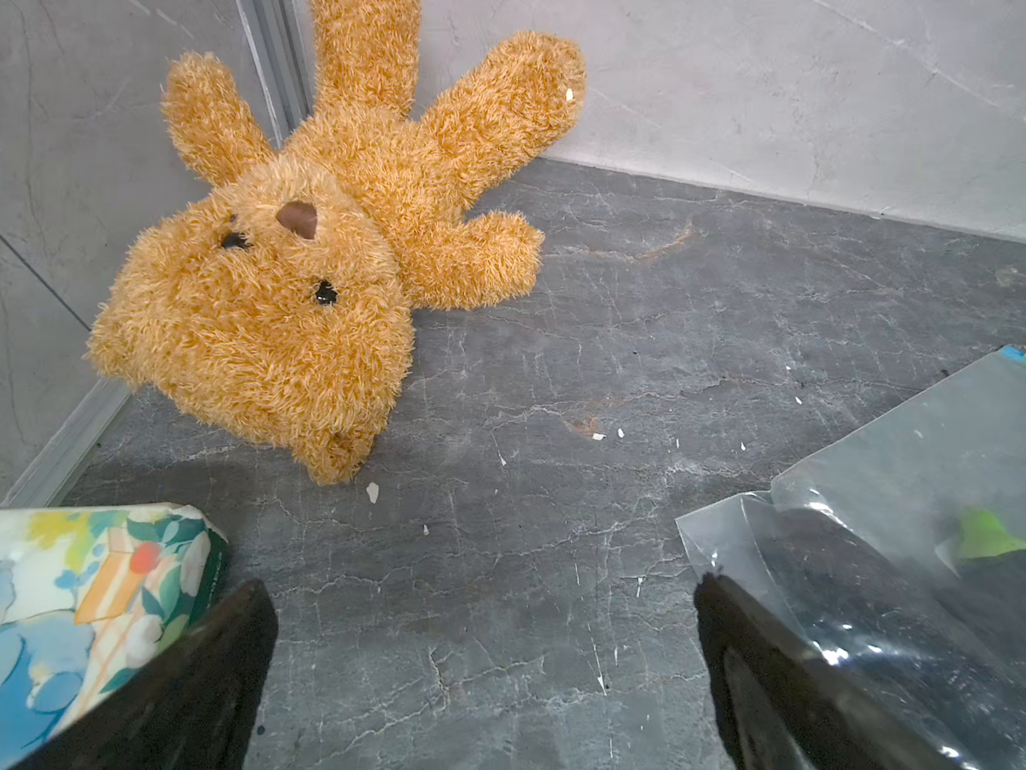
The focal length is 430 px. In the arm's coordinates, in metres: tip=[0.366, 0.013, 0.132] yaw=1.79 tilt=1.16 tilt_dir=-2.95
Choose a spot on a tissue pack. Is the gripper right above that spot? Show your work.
Tissue pack: at (5, 601)
Going straight down, the gripper lands at: (471, 675)
Offset right in the image ≈ -0.153 m
Offset up in the image ≈ 0.013 m
Image right, in the arm's axes = (cos(yaw), sin(yaw)) = (cos(1.79), sin(1.79)) = (-0.217, 0.976)
Image up, in the arm's axes = (-sin(yaw), cos(yaw)) = (-0.976, -0.217)
Move = offset right × image right + offset up × image up = -0.153 × (-0.217, 0.976) + 0.013 × (-0.976, -0.217) = (0.021, -0.152) m
Goal = tip + move = (0.366, 0.013) + (0.021, -0.152) = (0.387, -0.139) m
Length of the move = √(0.021² + (-0.152)²) = 0.153 m
Lined up (within 0.02 m)? 0.153 ≥ 0.02, so no
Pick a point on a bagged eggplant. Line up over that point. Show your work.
Bagged eggplant: at (857, 574)
Going straight down, the gripper lands at: (471, 675)
Offset right in the image ≈ 0.191 m
Offset up in the image ≈ 0.039 m
Image right, in the arm's axes = (cos(yaw), sin(yaw)) = (cos(1.79), sin(1.79)) = (-0.217, 0.976)
Image up, in the arm's axes = (-sin(yaw), cos(yaw)) = (-0.976, -0.217)
Move = offset right × image right + offset up × image up = 0.191 × (-0.217, 0.976) + 0.039 × (-0.976, -0.217) = (-0.080, 0.178) m
Goal = tip + move = (0.366, 0.013) + (-0.080, 0.178) = (0.286, 0.191) m
Length of the move = √((-0.080)² + 0.178²) = 0.195 m
Already lined up (within 0.02 m)? 0.195 ≥ 0.02, so no
